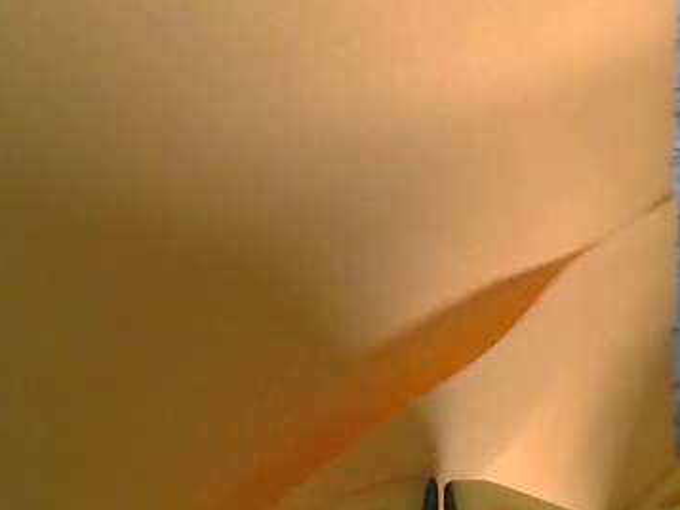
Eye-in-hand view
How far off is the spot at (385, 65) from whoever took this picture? 0.073 meters
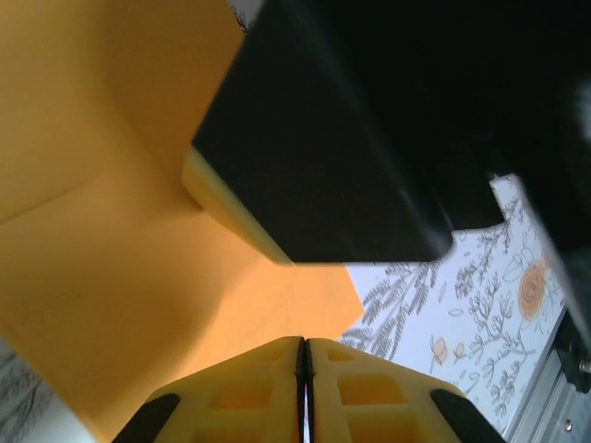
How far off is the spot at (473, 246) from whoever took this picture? 0.201 meters
